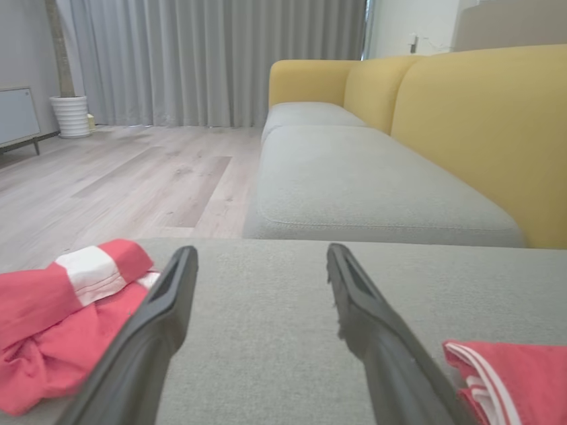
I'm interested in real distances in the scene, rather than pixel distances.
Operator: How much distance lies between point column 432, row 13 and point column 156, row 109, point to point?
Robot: 2.90m
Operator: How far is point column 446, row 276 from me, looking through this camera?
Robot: 0.40m
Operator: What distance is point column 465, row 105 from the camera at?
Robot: 1.01m
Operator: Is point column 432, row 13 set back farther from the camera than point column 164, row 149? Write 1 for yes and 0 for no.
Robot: 0
